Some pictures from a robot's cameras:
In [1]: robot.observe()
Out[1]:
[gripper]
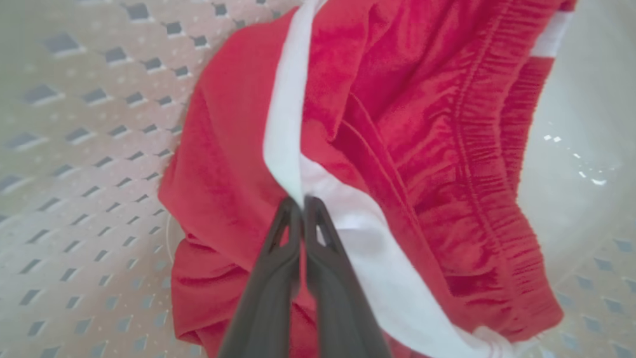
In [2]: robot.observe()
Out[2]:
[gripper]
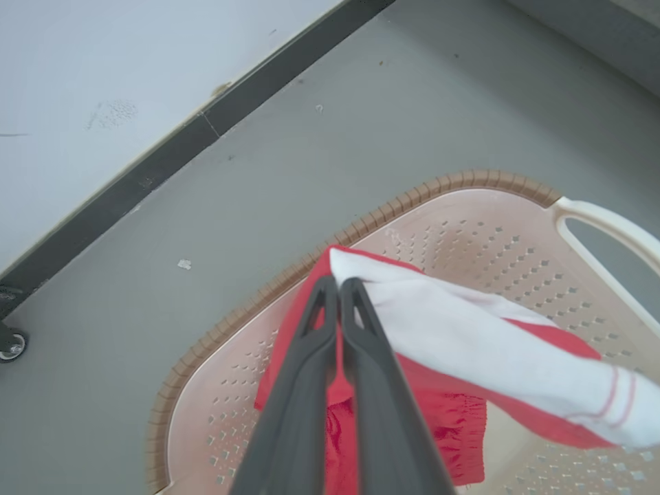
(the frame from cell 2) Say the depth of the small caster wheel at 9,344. 348 millimetres
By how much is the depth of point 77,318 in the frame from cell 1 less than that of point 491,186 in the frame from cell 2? 50 millimetres
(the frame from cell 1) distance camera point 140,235 144 millimetres
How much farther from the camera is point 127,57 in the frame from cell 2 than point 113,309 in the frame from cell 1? 139 millimetres
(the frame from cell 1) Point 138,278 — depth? 154 millimetres
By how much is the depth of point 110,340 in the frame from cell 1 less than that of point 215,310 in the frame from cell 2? 189 millimetres
